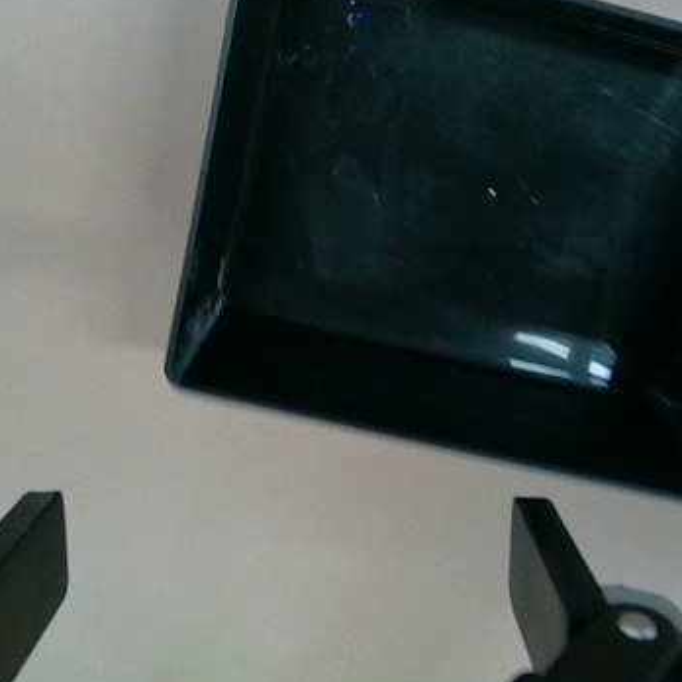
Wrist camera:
(1) Is the gripper more to the left than the black open-top box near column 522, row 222 is? (Y/N)
Solution: Y
(2) Estimate the camera's range to the black open-top box. Answer in m.
Solution: About 0.475 meters
